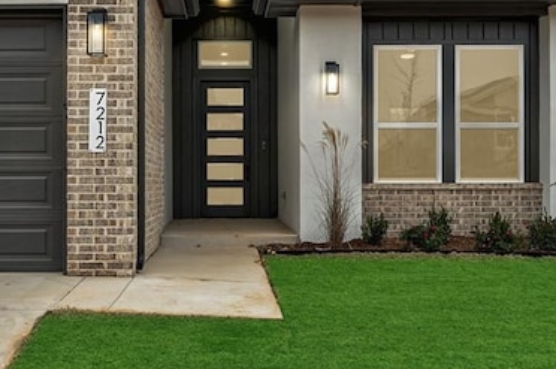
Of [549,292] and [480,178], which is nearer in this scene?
[549,292]

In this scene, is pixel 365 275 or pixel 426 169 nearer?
pixel 365 275

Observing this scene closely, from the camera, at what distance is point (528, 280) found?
6.11m

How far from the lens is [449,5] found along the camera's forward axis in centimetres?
799

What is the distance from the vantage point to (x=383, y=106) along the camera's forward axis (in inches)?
330

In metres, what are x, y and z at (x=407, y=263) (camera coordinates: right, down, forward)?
(1.36, 0.83, 6.85)

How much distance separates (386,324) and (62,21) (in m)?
3.99

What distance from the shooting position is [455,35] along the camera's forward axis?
27.4 feet

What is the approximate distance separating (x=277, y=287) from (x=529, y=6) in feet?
17.2

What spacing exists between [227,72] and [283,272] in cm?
499

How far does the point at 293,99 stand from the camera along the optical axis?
858 cm

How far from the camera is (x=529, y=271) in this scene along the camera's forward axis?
21.5 feet

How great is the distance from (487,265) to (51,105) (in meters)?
4.77

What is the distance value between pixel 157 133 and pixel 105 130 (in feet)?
7.67

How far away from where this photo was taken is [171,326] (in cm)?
422

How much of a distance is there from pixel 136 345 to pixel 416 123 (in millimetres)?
5653

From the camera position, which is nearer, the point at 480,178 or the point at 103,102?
the point at 103,102

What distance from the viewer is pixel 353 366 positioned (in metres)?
3.57

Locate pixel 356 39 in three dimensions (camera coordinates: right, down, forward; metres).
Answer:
(1.01, -1.89, 8.06)

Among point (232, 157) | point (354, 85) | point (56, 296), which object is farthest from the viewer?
point (232, 157)

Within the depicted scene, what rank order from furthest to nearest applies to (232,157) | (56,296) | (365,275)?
(232,157)
(365,275)
(56,296)

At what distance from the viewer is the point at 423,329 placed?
4.35 m

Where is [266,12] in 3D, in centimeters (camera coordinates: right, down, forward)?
(-15, -235, 834)
